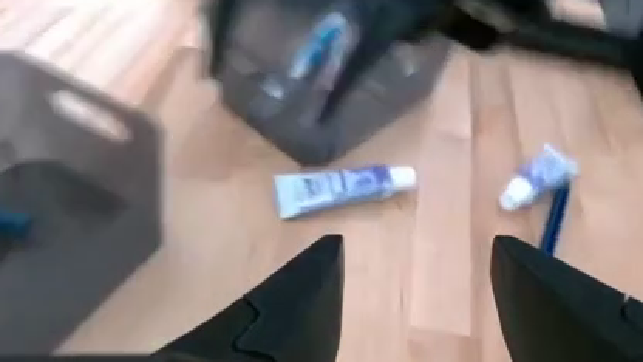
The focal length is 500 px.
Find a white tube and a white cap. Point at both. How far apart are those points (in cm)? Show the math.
White tube: at (311, 192), depth ≈ 35.7 cm
White cap: at (517, 198), depth ≈ 38.1 cm
Difference across the image ≈ 15.3 cm
Depth difference = 38.1 − 35.7 = 2.4 cm
Straight-line distance = √(difference across the image² + depth difference²) = √(15.3² + 2.4²) = 15.5 cm
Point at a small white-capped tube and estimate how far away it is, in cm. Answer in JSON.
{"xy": [547, 170], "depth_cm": 41.6}
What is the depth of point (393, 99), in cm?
41.0
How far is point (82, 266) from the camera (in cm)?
24.8
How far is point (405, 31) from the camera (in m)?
0.20
